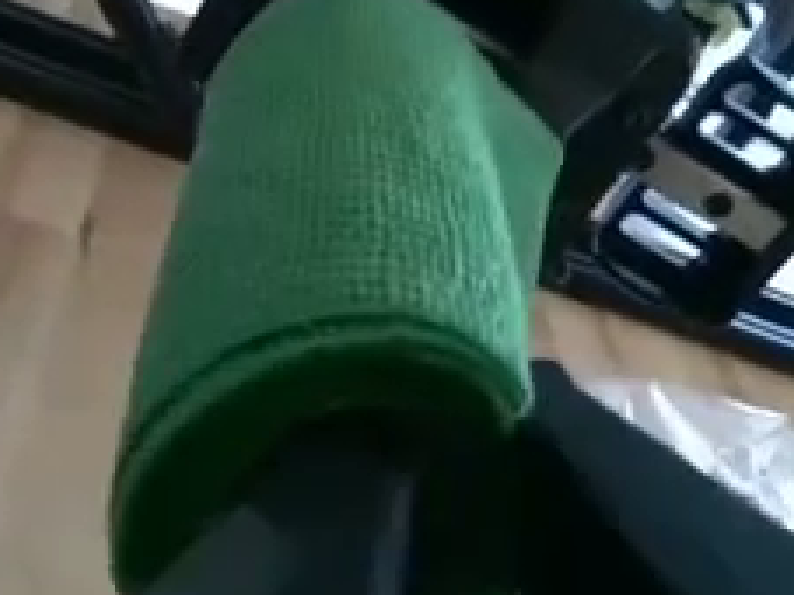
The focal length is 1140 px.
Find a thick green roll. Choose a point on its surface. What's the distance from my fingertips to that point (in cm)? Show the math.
Where the fingertips would meet: at (471, 403), depth ~ 10.9 cm
Thick green roll: at (344, 295), depth ~ 9.0 cm
Forward = object depth - fingertip depth = 9.0 - 10.9 = -1.9 cm
Right of the fingertips ~ -1.2 cm
Down from the fingertips ~ -1.2 cm
Total distance = sqrt(forward**2 + right**2 + down**2) = sqrt((-1.9)**2 + (-1.2)**2 + (-1.2)**2) = 2.5 cm
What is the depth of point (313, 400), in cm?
8.8
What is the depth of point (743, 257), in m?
0.245
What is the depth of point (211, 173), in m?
0.115
